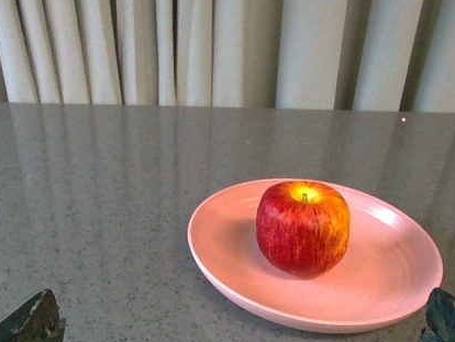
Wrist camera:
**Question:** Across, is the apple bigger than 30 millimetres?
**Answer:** yes

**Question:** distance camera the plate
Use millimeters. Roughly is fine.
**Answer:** 349 millimetres

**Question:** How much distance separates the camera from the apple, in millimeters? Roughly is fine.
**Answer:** 302 millimetres

